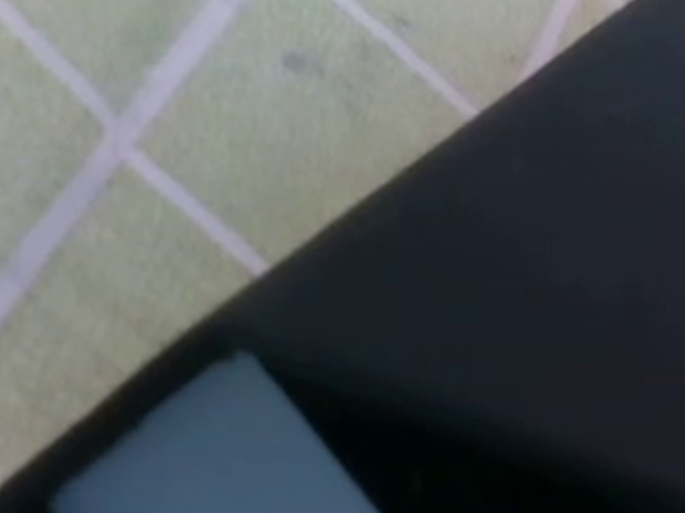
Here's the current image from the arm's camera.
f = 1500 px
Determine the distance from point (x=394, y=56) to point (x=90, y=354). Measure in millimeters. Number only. 70
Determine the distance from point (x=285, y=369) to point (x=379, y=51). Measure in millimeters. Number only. 93
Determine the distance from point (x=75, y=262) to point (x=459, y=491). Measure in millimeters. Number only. 55
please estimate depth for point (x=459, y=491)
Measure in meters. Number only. 0.108
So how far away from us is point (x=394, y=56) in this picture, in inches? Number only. 7.7
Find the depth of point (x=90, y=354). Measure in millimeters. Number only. 144
